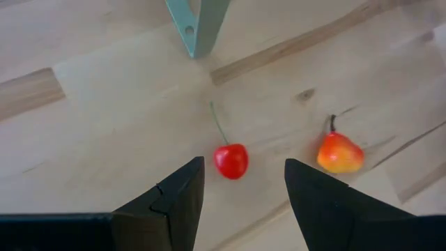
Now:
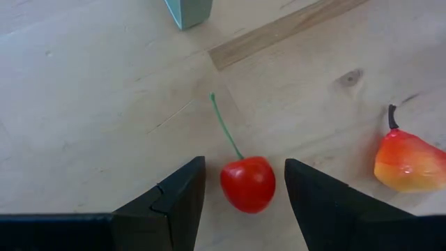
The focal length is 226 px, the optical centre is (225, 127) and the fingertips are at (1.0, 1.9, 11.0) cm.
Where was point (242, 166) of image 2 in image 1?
[227, 149]
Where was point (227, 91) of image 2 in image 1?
[221, 100]
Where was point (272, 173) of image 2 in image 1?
[247, 155]
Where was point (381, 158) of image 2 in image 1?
[323, 151]
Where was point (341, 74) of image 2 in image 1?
[300, 91]
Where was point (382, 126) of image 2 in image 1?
[325, 128]
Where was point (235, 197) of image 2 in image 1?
[221, 166]
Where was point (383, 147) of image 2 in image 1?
[325, 143]
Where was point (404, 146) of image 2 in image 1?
[339, 143]
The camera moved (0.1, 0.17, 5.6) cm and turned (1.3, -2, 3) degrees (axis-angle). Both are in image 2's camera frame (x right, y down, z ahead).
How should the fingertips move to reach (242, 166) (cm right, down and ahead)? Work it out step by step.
Same point in image 1: (227, 149)
Lens distortion: small
With the camera's turn undone = (227, 149) rotated by (-1.3, 2, -3) degrees = (236, 154)
Shift in y = 154 - 166 = -12 px
Pixels from centre = 154 - 127 = 27 px
Depth = (focal length * move down - pixels from centre * move ahead) / shift = (226 * 0.17 - 27 * 5.6) / (-12) = (38.42 - 151.2) / (-12) = -112.78 / (-12) = 9.4 cm
Right of the camera = (x - centre x) * depth / focal length = (242 - 225) * 9.4 / 226 = 0.7 cm
Down from the camera = (y - centre y) * depth / focal length = (166 - 127) * 9.4 / 226 = 1.6 cm
From the fingertips = (right, down, depth) - fingertips = (0.7, 1.6, 9.4) - (1.0, 1.9, 11.0) = (-0.3, -0.3, -1.6) cm
Would closing now pinch that exact spot? yes
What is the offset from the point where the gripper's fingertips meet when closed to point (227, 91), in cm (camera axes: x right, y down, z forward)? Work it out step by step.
Same point in image 1: (221, 100)
Lens distortion: small
With the camera's turn undone = (221, 100) rotated by (-1.3, 2, -3) degrees = (228, 105)
Shift in y = 105 - 91 = 14 px
Pixels from centre = 105 - 127 = -22 px
Depth = (focal length * move down - pixels from centre * move ahead) / shift = (226 * 0.17 - (-22) * 5.6) / 14 = (38.42 - (-123.2)) / 14 = 161.62 / 14 = 11.5 cm
Right of the camera = (x - centre x) * depth / focal length = (227 - 225) * 11.5 / 226 = 0.1 cm
Down from the camera = (y - centre y) * depth / focal length = (91 - 127) * 11.5 / 226 = -1.8 cm
From the fingertips = (right, down, depth) - fingertips = (0.1, -1.8, 11.5) - (1.0, 1.9, 11.0) = (-0.9, -3.7, 0.5) cm
Would closing now pinch that exact spot? no
